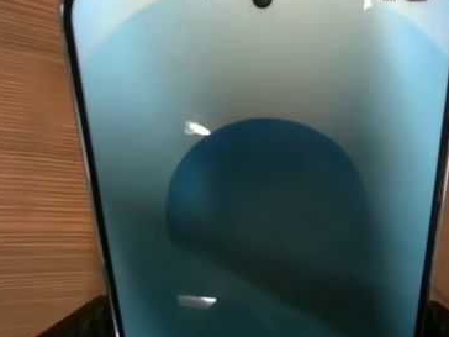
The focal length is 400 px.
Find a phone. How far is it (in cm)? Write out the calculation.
Position in the image: (265, 69)
Edge pixels: (88, 177), (445, 177)
Size in pixels = 445 - 88 = 357 px
Physical size ≈ 7.0 cm
Distance = focal length · physical size / size in pixels = 400 · 7.0 / 357 = 7.8 cm
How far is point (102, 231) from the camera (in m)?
0.08
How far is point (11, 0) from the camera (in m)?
0.20
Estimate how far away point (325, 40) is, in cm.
7.1
